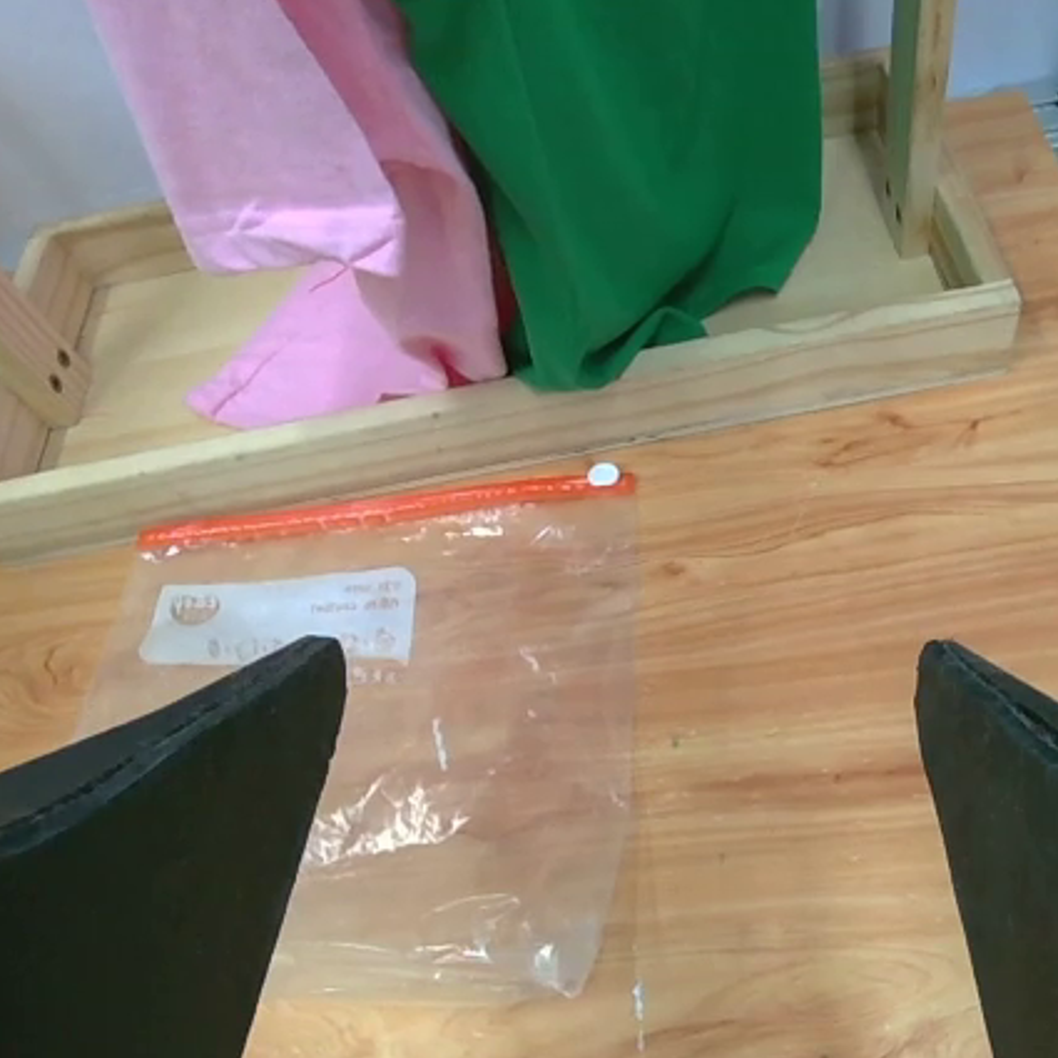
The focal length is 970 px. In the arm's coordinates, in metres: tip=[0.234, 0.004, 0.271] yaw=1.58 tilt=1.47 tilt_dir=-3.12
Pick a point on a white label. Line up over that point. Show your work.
White label: at (207, 621)
Spot straight below the gripper: (744, 983)
Error right in the picture ≈ -0.267 m
Error up in the picture ≈ 0.177 m
Picture right, in the arm's axes = (cos(yaw), sin(yaw)) = (cos(1.58), sin(1.58)) = (-0.009, 1.000)
Picture up, in the arm's axes = (-sin(yaw), cos(yaw)) = (-1.000, -0.009)
Move = error right × picture right + error up × picture up = -0.267 × (-0.009, 1.000) + 0.177 × (-1.000, -0.009) = (-0.175, -0.269) m
New position = tip + move = (0.234, 0.004) + (-0.175, -0.269) = (0.059, -0.265) m
Length of the move = √((-0.175)² + (-0.269)²) = 0.321 m
Lined up to begin with (within 0.02 m)? 0.321 ≥ 0.02, so no
